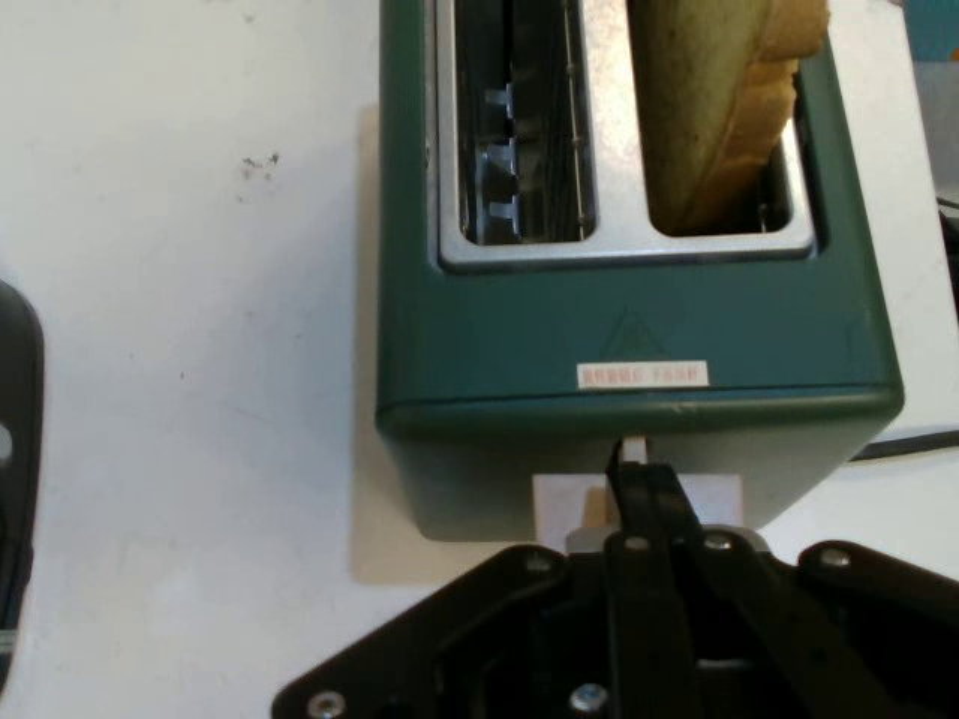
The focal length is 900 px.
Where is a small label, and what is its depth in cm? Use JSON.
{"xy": [604, 375], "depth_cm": 21.4}
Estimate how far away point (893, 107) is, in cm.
42.5
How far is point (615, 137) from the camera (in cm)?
23.8
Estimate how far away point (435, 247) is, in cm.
23.1
